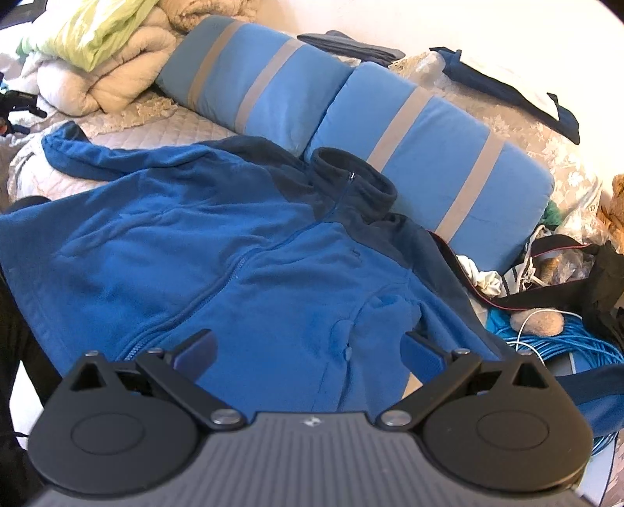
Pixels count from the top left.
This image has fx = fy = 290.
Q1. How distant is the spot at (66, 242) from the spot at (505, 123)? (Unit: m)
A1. 0.964 metres.

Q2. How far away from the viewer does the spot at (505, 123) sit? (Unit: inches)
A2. 22.6 inches.

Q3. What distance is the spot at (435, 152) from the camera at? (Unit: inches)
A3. 22.8 inches.

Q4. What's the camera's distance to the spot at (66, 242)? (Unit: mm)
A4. 293 millimetres.

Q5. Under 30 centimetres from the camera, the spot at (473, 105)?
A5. No.

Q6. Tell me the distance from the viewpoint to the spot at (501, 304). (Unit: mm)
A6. 531 millimetres.

